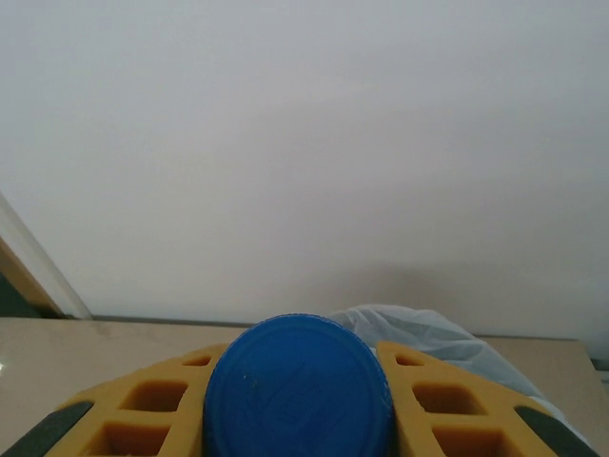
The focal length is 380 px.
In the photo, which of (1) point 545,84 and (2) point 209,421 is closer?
(2) point 209,421

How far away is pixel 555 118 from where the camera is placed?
14.10 inches

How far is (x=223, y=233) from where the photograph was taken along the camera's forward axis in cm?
53.3

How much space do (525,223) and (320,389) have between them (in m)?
0.458

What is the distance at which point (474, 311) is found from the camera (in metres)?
0.554

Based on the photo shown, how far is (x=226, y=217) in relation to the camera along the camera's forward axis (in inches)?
20.19

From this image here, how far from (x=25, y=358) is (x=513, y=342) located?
0.806 meters

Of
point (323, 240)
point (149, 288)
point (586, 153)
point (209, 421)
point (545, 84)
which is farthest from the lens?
point (149, 288)

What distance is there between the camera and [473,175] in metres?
0.412

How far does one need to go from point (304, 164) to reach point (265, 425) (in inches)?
15.28

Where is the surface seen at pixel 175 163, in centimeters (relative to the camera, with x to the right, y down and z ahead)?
(-15.8, -7.8, 46.5)

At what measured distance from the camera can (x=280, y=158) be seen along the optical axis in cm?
43.7

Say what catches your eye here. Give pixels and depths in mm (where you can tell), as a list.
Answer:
- clear blue-capped bottle (298,386)
- liner (419,328): 298 mm

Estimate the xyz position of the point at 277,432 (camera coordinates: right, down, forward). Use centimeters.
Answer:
(-0.4, 3.5, 6.3)

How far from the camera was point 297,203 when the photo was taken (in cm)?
47.7

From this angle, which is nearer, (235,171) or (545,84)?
(545,84)

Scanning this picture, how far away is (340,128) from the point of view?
40.1cm

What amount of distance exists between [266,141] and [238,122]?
3.8cm
